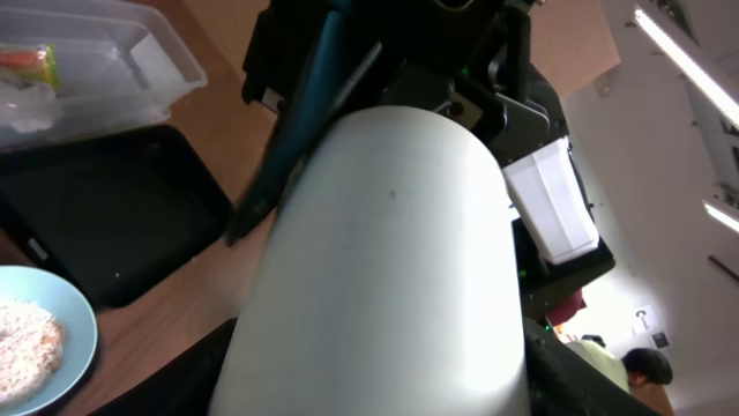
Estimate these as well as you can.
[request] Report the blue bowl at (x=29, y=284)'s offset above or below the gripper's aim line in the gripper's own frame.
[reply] The TCP, moving up or down in the gripper's own frame to center on the blue bowl at (x=29, y=284), needs to go 13.2 cm down.
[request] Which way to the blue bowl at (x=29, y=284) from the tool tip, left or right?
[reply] The lateral correction needed for the blue bowl is to the left.
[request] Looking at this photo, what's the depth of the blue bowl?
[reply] The estimated depth of the blue bowl from the camera is 32.7 cm.
